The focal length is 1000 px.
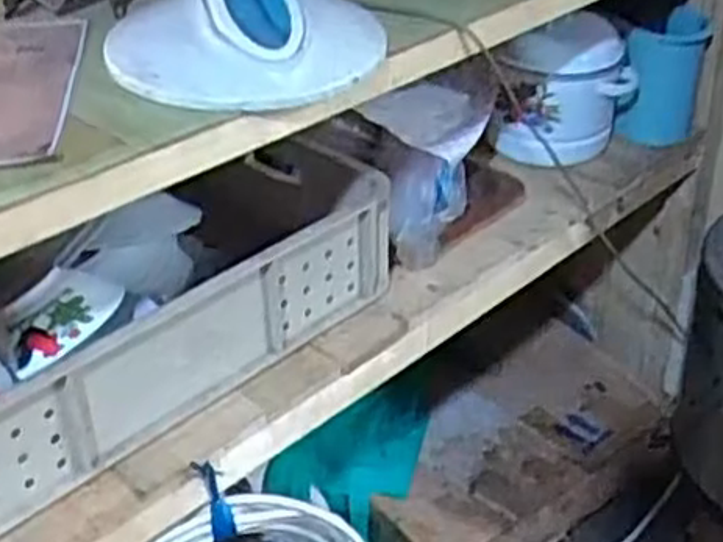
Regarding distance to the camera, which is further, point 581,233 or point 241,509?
point 581,233

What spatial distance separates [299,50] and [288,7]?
0.047 meters

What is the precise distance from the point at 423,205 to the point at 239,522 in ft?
1.598

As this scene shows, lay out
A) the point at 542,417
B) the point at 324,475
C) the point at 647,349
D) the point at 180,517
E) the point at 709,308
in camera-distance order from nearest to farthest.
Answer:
the point at 180,517
the point at 709,308
the point at 324,475
the point at 542,417
the point at 647,349

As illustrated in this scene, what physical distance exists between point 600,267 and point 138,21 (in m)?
1.064

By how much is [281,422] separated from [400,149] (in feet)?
1.289

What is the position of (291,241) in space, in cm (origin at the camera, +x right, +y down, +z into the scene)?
(-6.8, -2.9, 96.8)

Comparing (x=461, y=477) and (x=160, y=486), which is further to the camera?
(x=461, y=477)

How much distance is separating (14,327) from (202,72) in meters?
0.298

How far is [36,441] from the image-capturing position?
85.2 centimetres

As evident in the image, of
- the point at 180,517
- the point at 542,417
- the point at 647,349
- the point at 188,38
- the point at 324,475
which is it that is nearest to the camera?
the point at 188,38

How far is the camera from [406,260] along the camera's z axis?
1.145 m

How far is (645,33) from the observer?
4.606ft

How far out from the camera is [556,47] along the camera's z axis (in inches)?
50.50

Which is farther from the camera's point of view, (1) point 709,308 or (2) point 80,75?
(1) point 709,308

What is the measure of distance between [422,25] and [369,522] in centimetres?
78.9

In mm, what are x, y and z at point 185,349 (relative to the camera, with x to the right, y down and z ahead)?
(-165, 72, 939)

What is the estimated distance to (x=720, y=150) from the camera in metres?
1.535

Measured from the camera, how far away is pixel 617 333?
1.862 m

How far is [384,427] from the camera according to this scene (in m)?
1.588

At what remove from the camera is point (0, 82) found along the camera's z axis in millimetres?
918

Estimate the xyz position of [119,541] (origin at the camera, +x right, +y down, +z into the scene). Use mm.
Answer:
(-211, 235, 882)

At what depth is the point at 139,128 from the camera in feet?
2.567
